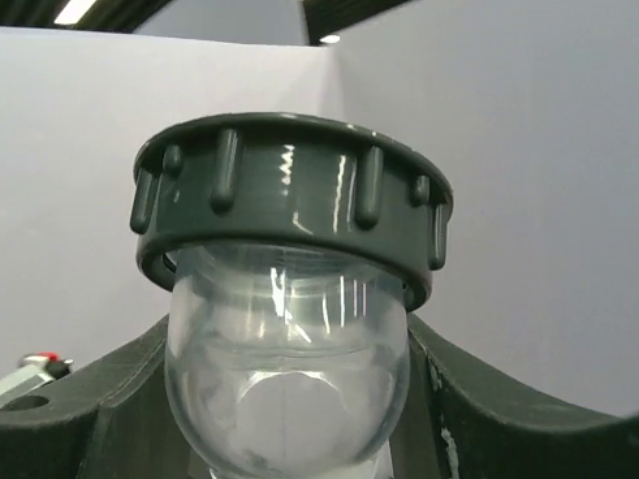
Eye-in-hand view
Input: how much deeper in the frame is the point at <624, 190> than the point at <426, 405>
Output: 616 mm
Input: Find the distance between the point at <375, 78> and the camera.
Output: 1003 mm
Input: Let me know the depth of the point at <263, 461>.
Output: 89 mm
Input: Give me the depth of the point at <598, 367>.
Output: 773 mm
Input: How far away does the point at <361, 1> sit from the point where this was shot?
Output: 3367 mm
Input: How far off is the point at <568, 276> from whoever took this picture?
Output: 787 mm
